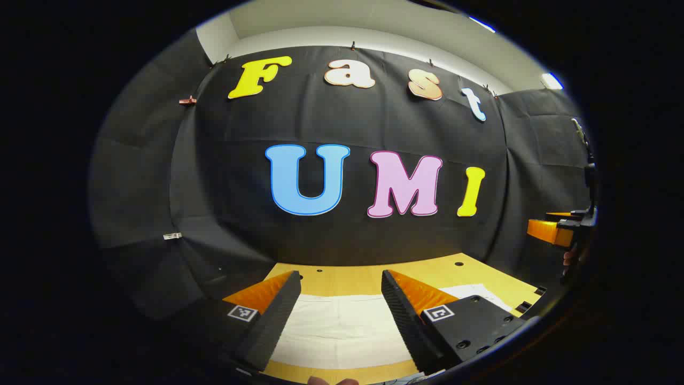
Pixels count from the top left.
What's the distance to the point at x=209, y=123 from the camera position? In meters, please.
Roughly 0.555 meters from the viewpoint.
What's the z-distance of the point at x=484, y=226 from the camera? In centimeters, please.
Approximately 84.3 centimeters.
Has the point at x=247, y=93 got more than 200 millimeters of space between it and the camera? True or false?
True.
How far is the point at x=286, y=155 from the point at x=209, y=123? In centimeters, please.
roughly 45.6 centimeters
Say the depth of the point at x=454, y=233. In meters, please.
It's about 0.826 meters away.
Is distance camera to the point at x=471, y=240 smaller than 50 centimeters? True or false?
False.
